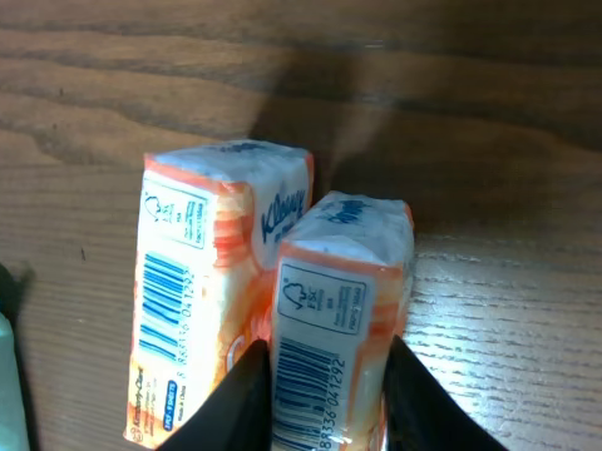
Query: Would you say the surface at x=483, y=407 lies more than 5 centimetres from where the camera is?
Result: Yes
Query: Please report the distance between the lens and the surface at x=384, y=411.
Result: Somewhere near 8.6 centimetres.
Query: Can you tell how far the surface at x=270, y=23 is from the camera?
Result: Somewhere near 11.8 centimetres.
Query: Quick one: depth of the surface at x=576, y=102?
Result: It's roughly 9.7 centimetres from the lens.
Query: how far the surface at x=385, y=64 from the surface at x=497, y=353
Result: That's roughly 9.0 centimetres.
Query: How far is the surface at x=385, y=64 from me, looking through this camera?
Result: Approximately 11.0 centimetres.
